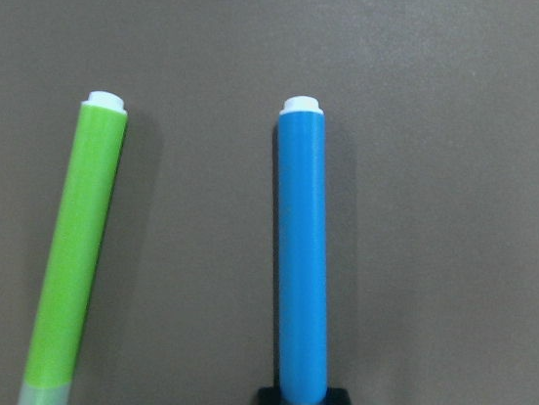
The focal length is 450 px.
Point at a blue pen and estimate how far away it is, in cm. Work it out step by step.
Position in the image: (301, 120)
Opposite edges: (279, 251), (324, 250)
Size in pixels = √((324 - 279)² + (251 - 250)²) = 45 px
Actual size ≈ 1.5 cm
Depth = focal length · actual size / size in pixels = 450 · 1.5 / 45 = 15.0 cm
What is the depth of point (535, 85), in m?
0.162
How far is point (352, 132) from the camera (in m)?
0.162
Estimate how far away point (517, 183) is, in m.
0.159
